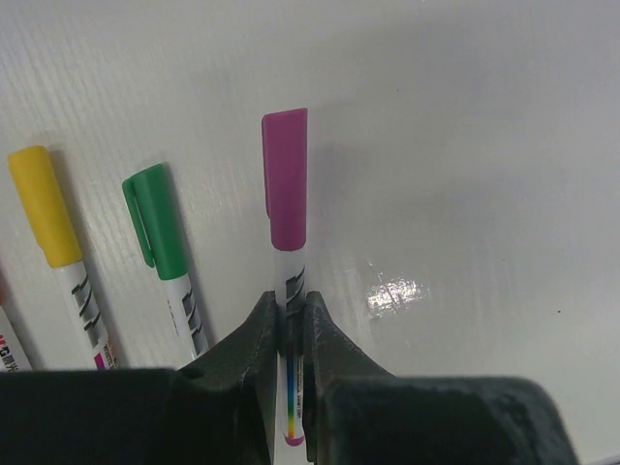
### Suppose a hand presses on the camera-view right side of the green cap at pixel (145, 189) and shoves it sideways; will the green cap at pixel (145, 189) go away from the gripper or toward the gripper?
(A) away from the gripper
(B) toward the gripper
A

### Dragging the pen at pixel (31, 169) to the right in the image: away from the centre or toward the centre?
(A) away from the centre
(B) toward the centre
B

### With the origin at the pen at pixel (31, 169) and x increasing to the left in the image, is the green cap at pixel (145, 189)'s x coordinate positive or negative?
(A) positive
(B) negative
B

